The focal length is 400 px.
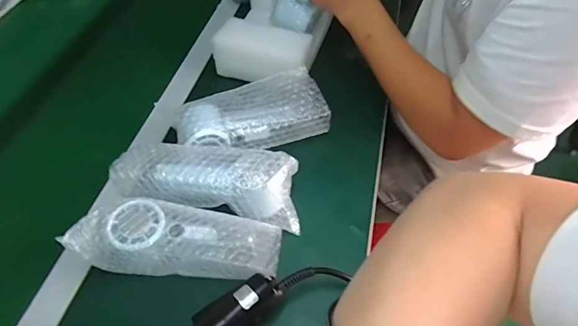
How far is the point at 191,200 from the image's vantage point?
1.470 feet

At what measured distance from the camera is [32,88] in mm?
805

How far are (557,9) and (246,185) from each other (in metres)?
0.337

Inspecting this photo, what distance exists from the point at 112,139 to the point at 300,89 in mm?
559

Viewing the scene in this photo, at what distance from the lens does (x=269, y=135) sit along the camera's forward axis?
0.506 metres

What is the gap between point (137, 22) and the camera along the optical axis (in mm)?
929

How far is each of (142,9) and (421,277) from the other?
0.938 meters

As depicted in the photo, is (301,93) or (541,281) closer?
(541,281)

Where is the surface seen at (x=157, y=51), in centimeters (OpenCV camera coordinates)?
(-31.3, -26.4, 94.0)

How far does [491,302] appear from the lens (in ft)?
0.692

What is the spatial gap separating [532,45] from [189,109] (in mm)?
383

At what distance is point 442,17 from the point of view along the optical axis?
563mm

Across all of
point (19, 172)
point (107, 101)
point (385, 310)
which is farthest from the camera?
point (107, 101)

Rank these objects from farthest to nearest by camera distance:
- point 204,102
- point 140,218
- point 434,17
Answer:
point 434,17
point 204,102
point 140,218

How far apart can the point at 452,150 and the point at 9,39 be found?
0.856 metres

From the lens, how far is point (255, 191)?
42.4 centimetres

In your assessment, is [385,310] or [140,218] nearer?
[385,310]

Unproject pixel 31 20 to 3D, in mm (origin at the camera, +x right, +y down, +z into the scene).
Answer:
(-536, -295, 822)

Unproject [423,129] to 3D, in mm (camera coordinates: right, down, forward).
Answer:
(176, -44, 517)

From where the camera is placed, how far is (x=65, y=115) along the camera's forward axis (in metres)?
0.847

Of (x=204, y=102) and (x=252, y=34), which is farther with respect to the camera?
(x=252, y=34)

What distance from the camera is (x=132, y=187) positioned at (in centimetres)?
43.2

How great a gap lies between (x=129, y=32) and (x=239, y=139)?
590 mm
